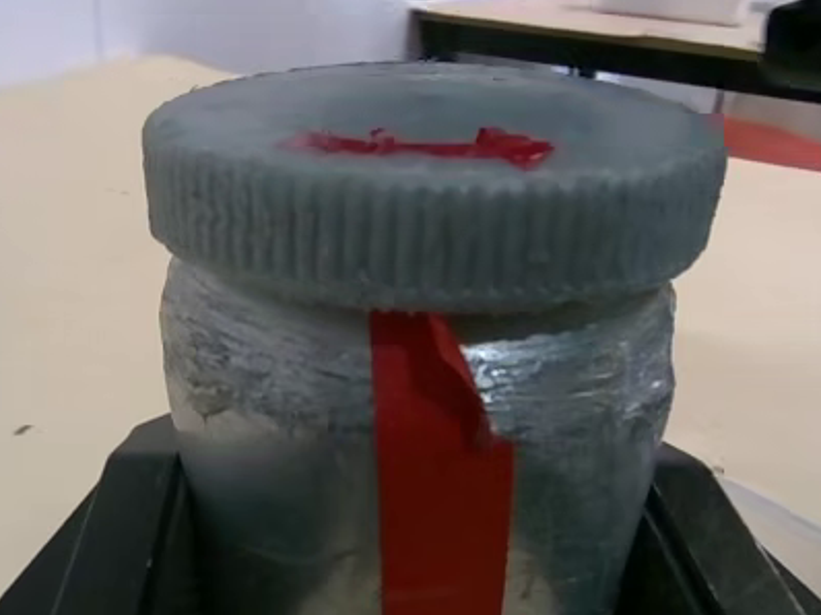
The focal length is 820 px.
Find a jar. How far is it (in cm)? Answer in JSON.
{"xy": [409, 483], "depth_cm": 6.0}
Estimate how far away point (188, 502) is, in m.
0.076
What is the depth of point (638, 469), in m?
0.067
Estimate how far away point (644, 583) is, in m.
0.070
